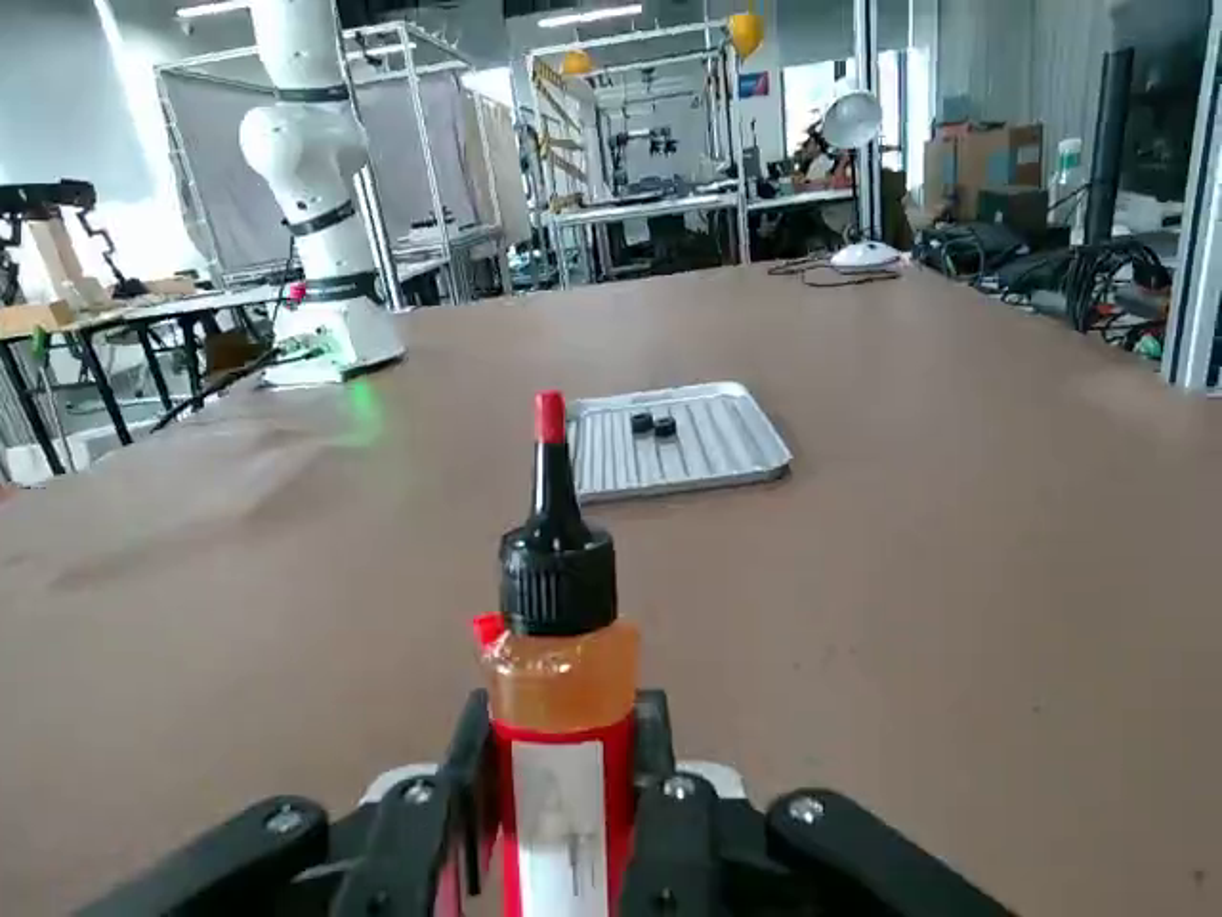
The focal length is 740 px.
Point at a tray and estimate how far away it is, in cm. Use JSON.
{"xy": [728, 444], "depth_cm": 65.1}
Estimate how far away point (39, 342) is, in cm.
283.8
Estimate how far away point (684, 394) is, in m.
0.806
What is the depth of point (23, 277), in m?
2.983
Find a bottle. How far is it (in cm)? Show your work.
Pixel: (558, 658)
Opposite edges: (481, 663), (637, 647)
Size in pixels = sqrt((637 - 481)**2 + (663 - 647)**2) = 157 px
Physical size ~ 2.8 cm
Depth = focal length * physical size / size in pixels = 740 * 2.8 / 157 = 13.2 cm
